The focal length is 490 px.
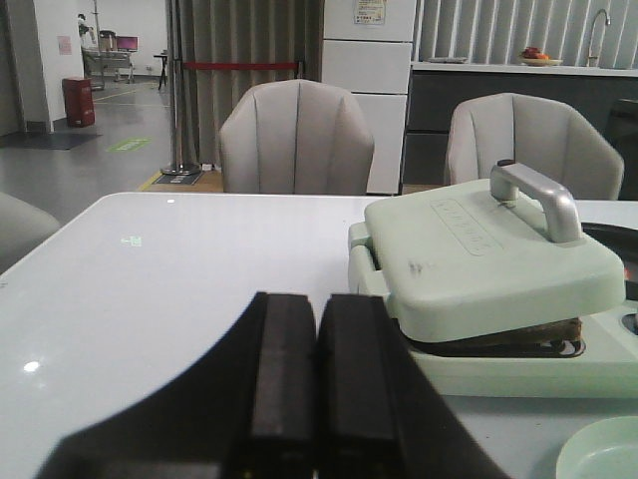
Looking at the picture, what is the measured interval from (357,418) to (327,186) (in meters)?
1.544

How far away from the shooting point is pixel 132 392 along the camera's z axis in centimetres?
40.0

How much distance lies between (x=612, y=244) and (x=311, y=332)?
590mm

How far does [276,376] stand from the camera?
8.3 centimetres

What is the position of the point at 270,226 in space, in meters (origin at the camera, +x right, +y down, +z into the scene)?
(-0.079, 0.014, 0.778)

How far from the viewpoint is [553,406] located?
0.396m

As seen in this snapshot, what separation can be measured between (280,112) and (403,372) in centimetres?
157.2

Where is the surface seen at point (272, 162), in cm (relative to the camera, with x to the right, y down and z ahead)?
(-15.7, -18.2, 161.9)

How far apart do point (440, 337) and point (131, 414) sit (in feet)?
1.022

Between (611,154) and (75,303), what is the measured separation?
1.320 metres

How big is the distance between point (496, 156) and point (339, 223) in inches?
30.50

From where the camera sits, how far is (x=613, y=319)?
0.416 metres

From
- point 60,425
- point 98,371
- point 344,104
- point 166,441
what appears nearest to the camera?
point 166,441

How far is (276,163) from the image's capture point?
5.323ft

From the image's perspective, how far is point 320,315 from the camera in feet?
1.723

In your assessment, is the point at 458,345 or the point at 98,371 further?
the point at 98,371

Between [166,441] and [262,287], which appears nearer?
[166,441]

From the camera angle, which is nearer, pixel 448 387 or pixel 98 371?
pixel 448 387

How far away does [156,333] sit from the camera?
481 mm

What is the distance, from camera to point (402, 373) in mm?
85

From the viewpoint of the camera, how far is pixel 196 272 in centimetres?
61.0

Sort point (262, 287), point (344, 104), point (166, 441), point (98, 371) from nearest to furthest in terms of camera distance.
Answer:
point (166, 441) < point (98, 371) < point (262, 287) < point (344, 104)

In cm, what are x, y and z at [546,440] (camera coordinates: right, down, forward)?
(16.6, 16.3, 36.1)
